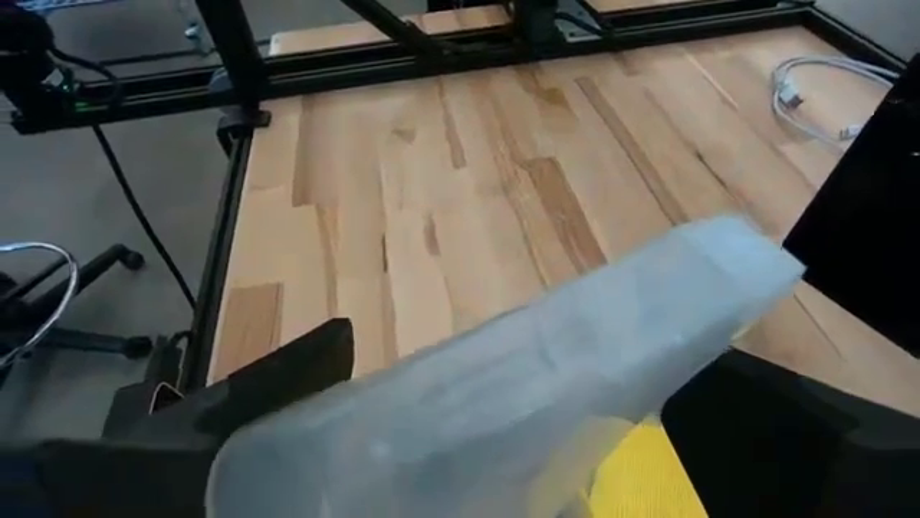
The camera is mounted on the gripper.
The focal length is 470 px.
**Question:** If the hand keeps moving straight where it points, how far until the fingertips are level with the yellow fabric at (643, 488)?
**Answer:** Approx. 113 millimeters.

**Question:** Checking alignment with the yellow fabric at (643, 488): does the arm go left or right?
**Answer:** Right.

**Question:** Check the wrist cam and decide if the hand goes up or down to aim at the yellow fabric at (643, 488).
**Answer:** Down.

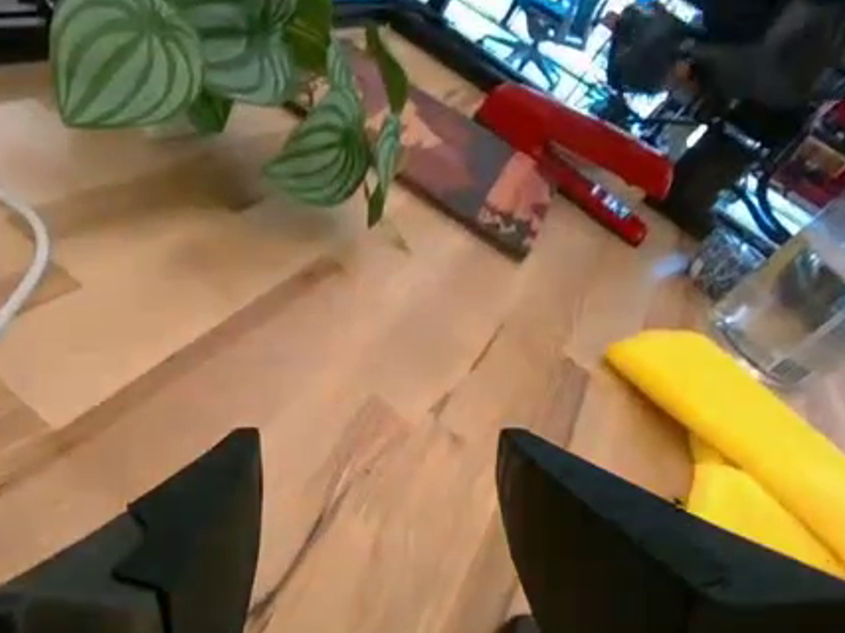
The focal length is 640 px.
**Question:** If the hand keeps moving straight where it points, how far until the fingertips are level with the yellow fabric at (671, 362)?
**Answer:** Approx. 263 millimeters.

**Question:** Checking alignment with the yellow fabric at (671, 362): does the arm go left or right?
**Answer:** Right.

